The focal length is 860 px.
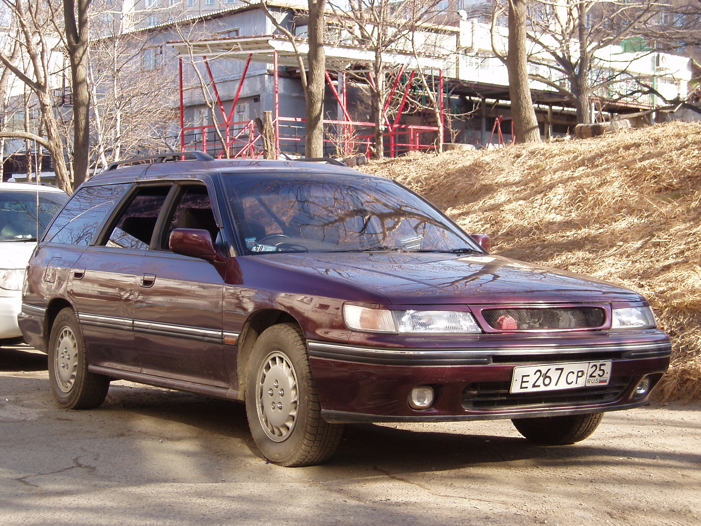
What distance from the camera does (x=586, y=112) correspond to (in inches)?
1156

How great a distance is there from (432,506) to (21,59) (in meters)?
30.4

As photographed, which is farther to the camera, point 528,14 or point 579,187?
point 528,14

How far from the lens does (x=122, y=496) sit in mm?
4074

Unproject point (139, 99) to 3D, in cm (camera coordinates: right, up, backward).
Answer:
(-856, 662, -3481)

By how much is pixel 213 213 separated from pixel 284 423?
57.8 inches

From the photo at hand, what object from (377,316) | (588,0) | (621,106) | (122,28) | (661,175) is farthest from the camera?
(621,106)

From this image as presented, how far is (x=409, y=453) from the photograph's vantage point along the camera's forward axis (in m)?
4.93

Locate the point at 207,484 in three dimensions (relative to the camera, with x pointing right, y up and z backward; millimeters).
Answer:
(-704, -1093, -4238)

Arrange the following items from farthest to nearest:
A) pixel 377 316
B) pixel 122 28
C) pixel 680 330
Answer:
pixel 122 28, pixel 680 330, pixel 377 316

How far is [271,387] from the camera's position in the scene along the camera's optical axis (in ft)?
14.9

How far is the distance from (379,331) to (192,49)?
24.5 metres

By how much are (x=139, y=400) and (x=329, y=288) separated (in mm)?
3232

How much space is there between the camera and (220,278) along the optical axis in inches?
194

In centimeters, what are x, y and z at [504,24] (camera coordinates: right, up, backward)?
(916, 1419, -5116)

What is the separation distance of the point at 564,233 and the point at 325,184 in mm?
5463

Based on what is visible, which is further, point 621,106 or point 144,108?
point 621,106

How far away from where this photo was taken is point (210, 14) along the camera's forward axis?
39.5 meters

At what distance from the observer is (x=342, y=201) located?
5.41 m

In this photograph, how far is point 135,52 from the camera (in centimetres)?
3512

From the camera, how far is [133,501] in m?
3.99

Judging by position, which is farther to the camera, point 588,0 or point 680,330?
point 588,0

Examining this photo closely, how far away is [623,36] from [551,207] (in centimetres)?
1914
